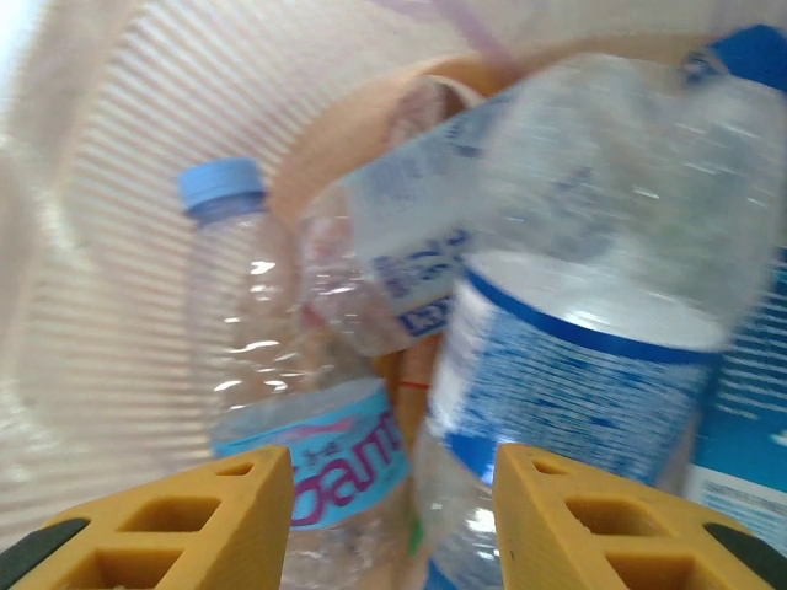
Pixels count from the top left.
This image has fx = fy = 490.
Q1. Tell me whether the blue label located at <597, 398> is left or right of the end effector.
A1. right

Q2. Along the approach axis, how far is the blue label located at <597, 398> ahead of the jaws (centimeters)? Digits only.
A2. 2.0

